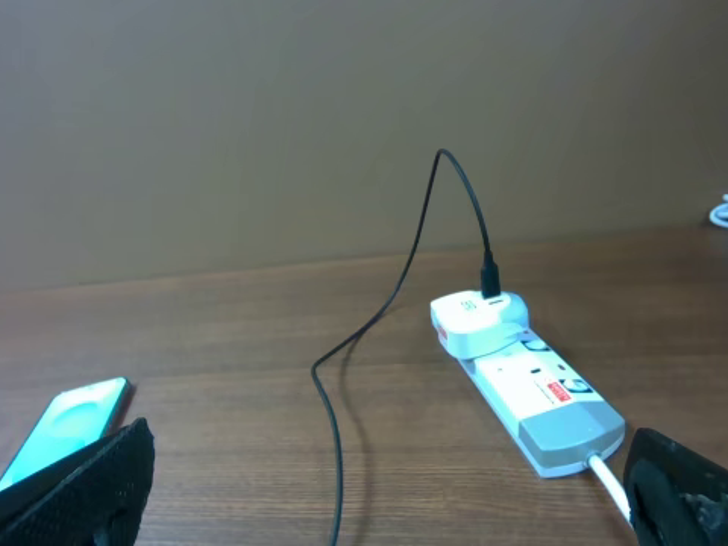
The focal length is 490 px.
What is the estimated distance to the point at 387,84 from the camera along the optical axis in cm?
54.9

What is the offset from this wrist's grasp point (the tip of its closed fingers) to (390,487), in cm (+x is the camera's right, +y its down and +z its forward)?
(1.2, 10.1, 21.5)

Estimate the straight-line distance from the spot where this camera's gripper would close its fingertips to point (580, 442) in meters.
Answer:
0.233

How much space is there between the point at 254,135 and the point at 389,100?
16.7cm

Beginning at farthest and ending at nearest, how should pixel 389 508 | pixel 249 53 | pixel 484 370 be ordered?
pixel 249 53 → pixel 484 370 → pixel 389 508

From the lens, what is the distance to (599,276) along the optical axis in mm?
497

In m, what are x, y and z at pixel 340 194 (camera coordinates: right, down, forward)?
(-0.028, -0.097, 0.614)

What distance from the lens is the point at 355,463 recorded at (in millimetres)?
333

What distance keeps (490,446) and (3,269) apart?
73.6 cm

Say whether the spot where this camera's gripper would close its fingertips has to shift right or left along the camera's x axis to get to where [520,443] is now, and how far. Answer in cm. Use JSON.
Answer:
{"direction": "right", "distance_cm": 9.7}

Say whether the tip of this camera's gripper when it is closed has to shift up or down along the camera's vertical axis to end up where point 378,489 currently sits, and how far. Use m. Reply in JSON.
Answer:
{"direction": "down", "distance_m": 0.102}

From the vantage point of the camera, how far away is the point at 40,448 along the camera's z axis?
397mm

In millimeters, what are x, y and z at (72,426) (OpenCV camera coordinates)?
(-239, 126, 413)

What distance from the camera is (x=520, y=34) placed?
50.9 centimetres

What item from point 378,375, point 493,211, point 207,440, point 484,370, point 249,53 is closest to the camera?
point 484,370

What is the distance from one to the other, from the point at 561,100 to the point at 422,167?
17.2 centimetres

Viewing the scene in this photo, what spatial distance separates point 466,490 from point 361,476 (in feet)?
0.224

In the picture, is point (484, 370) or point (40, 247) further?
point (40, 247)

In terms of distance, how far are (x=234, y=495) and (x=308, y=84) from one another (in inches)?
16.90

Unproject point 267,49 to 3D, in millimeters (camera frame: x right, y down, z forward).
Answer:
(-106, -248, 549)

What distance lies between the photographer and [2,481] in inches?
14.69

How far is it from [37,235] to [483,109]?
61.8 centimetres

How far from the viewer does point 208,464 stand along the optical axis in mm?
357

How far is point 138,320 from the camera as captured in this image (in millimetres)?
589

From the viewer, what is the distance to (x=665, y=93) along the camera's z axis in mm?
516

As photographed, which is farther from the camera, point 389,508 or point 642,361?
point 642,361
